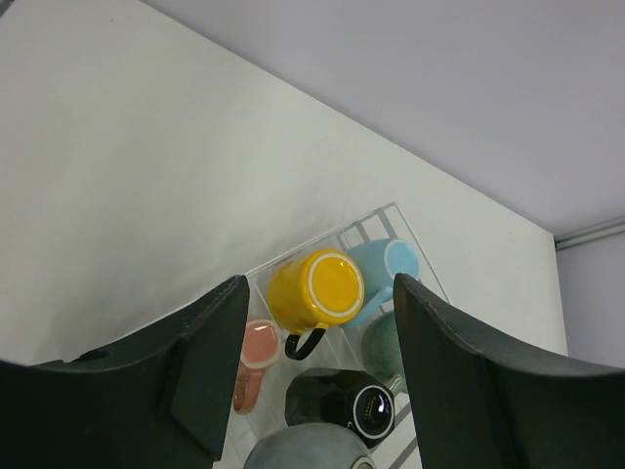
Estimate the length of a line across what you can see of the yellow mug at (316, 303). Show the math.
Actual size: about 8.7 cm
Edge pixels: (284, 266), (334, 324)
Size in pixels = sqrt((334 - 284)^2 + (324 - 266)^2) = 77 px
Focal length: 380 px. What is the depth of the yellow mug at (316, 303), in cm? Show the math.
Depth = focal length * actual size / size in pixels = 380 * 8.7 / 77 = 42.9 cm
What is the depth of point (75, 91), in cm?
46.1
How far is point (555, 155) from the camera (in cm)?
70.7
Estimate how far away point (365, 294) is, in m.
0.445
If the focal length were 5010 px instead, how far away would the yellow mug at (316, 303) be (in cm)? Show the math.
Depth = focal length * actual size / size in pixels = 5010 * 8.7 / 77 = 566.1 cm
